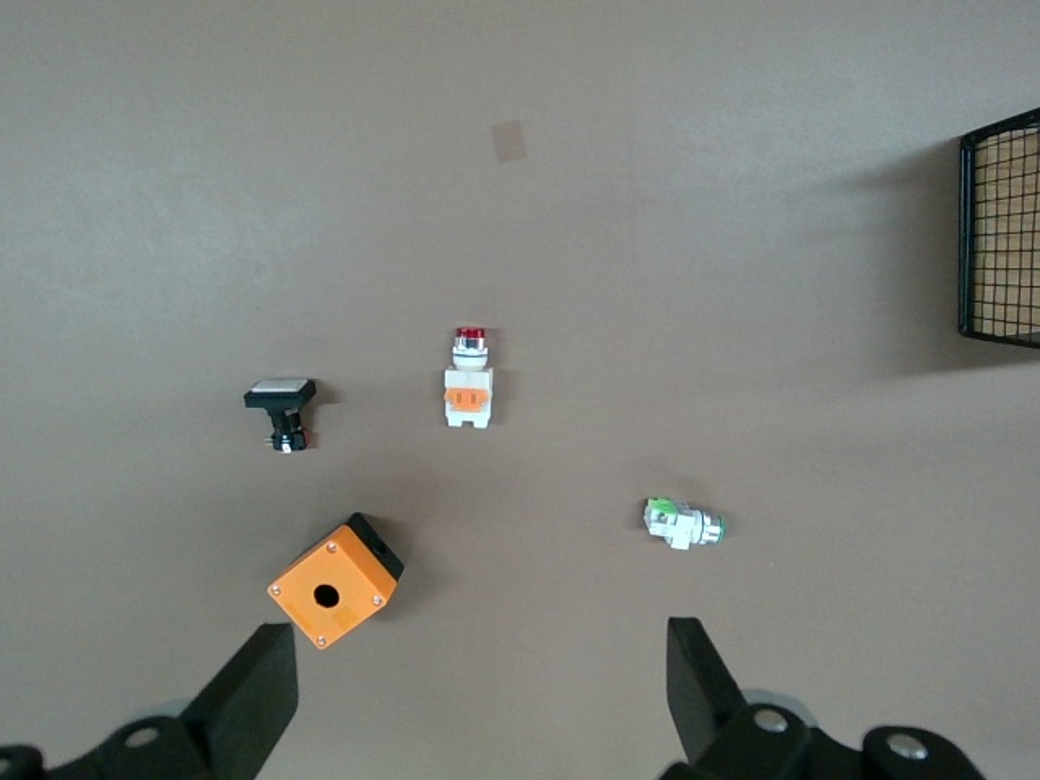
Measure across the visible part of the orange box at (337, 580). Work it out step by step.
Physical size ≈ 7.3 cm
Edges: (311, 550), (368, 617)
Size in the image = √((368 - 311)² + (617 - 550)²) = 88 px
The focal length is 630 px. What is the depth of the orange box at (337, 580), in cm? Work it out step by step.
Depth = focal length · physical size / size in the image = 630 · 7.3 / 88 = 52.3 cm
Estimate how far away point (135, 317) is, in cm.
54.6
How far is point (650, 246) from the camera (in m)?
0.51
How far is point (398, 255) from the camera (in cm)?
52.4
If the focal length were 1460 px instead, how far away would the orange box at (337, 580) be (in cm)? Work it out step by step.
Depth = focal length · physical size / size in the image = 1460 · 7.3 / 88 = 121.1 cm
